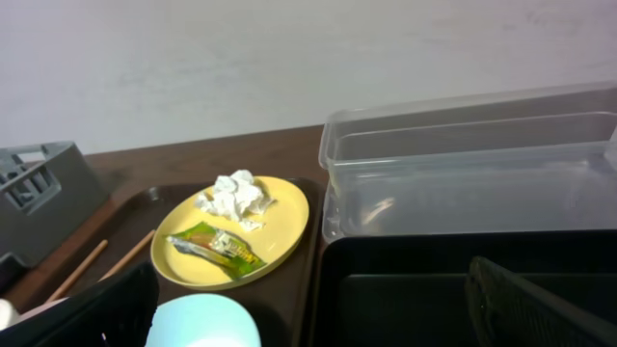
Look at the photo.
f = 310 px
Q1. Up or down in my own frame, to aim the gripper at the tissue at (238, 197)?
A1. It's down.

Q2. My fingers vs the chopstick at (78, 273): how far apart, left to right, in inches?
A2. About 10.4 inches left, I think.

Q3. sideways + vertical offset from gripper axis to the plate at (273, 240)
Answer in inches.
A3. Go 1.5 inches left and 5.7 inches down.

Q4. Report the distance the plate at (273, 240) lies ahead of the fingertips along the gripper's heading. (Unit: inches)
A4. Around 8.5 inches forward.

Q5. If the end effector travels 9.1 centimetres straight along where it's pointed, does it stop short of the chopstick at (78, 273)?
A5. yes

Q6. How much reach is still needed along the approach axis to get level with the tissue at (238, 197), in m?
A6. 0.261 metres in the pointing direction.

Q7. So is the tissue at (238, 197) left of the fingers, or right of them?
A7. Left!

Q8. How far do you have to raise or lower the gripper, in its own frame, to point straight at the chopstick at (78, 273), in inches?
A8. Move the gripper 7.3 inches down.

